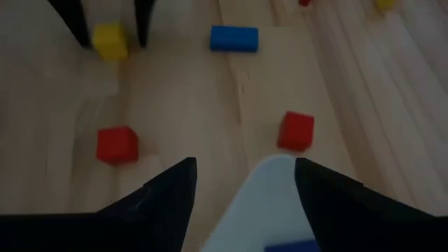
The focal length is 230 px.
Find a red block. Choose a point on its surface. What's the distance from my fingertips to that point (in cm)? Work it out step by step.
Where the fingertips would meet: pixel (248, 165), depth: about 10.9 cm
Red block: pixel (297, 123), depth: about 22.5 cm
Forward = object depth - fingertip depth = 22.5 - 10.9 = 11.6 cm
Right of the fingertips: about 6.0 cm
Down from the fingertips: about -2.2 cm
Distance = sqrt(forward^2 + right^2 + down^2) = sqrt(11.6^2 + 6.0^2 + (-2.2)^2) = 13.2 cm
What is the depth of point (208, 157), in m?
0.240
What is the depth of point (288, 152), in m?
0.243
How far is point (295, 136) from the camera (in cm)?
22.0
